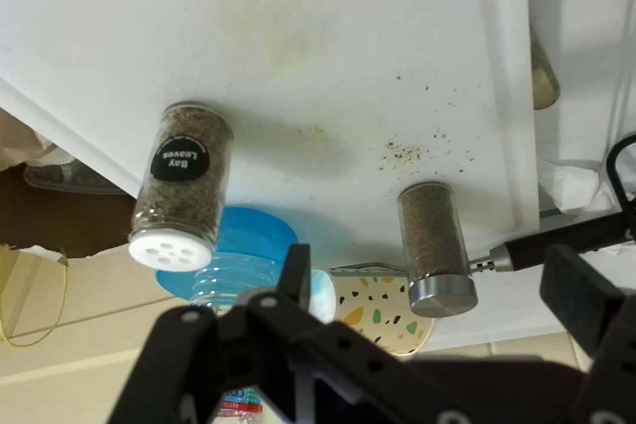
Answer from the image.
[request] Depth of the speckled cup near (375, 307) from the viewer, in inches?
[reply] 14.3 inches
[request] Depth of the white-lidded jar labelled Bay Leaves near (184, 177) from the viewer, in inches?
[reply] 8.5 inches
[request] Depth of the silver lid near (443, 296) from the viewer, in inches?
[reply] 10.8 inches
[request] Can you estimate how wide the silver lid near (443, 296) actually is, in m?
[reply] 0.042 meters
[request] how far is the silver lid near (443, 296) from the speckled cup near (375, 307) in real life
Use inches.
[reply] 3.9 inches
